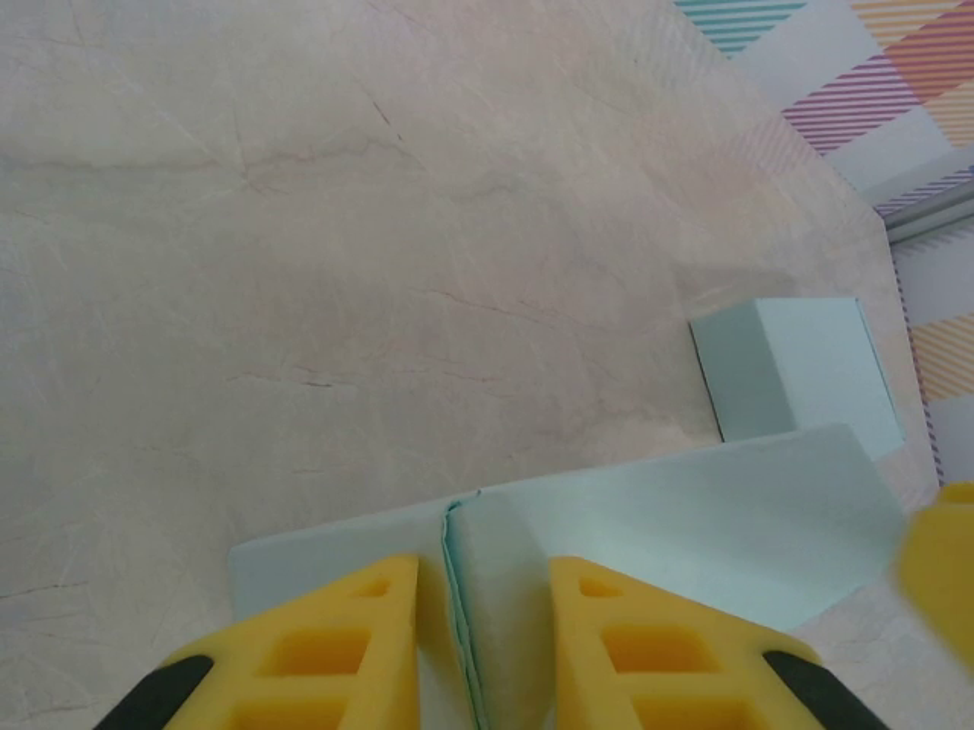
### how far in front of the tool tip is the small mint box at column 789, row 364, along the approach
I'd say 0.211 m.

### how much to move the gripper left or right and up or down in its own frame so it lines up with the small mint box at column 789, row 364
It's 0.162 m right and 0.062 m down.

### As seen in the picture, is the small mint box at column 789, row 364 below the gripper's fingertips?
No.

